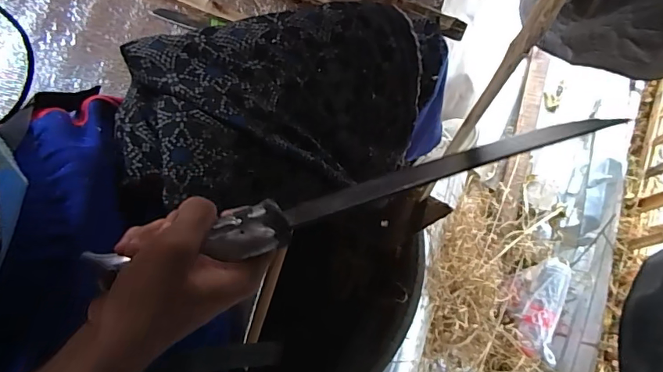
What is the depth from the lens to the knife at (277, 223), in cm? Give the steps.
Opposite edges: (99, 274), (629, 120)
True size across the view ≈ 39.2 cm
Size in pixels = √((629 - 99)² + (274 - 120)²) = 552 px
Focal length ≈ 440 px
Depth = focal length × true size / size in pixels = 440 × 39.2 / 552 = 31.2 cm
